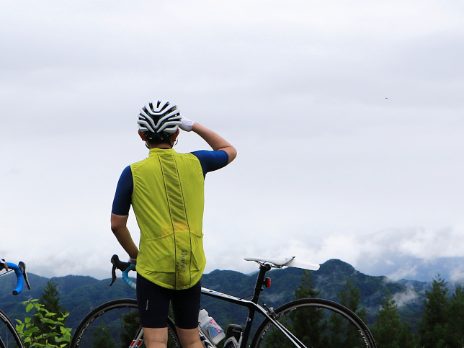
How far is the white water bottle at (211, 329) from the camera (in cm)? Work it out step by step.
Edges: (199, 311), (223, 339)
Physical span ≈ 27.8 cm
Apparent span = √((223 - 199)² + (339 - 311)²) = 37 px
Focal length ≈ 750 px
Depth = focal length × physical span / apparent span = 750 × 27.8 / 37 = 563.5 cm
